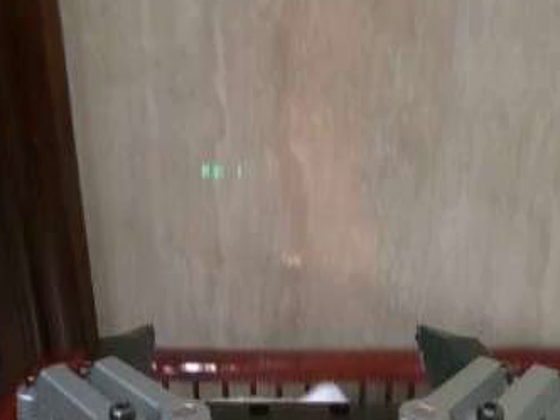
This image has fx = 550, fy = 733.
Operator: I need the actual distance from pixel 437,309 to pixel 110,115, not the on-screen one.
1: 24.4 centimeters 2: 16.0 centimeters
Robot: 1
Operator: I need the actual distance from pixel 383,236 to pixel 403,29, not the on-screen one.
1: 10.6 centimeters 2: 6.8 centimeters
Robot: 1
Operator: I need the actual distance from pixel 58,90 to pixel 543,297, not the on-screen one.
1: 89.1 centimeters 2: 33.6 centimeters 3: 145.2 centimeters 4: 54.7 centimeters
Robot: 2
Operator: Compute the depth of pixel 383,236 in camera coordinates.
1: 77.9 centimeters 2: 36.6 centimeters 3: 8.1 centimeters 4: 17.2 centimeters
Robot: 2
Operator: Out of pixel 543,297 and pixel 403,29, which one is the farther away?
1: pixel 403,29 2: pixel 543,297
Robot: 2
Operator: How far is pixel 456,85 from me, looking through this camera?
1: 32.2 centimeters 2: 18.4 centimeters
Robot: 1
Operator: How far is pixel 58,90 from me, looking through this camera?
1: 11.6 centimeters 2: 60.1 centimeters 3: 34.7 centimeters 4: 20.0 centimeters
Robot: 3
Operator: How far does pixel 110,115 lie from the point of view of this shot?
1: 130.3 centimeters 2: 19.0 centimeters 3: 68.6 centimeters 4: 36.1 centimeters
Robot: 4
